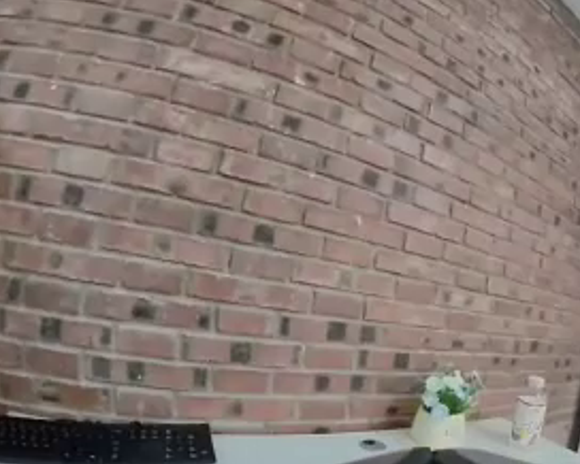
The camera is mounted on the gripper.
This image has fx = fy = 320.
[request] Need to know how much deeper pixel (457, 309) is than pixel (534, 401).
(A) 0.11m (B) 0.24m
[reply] (B)
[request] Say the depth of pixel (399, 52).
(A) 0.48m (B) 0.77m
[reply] (B)
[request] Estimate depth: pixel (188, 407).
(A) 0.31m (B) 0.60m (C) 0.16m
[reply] (B)
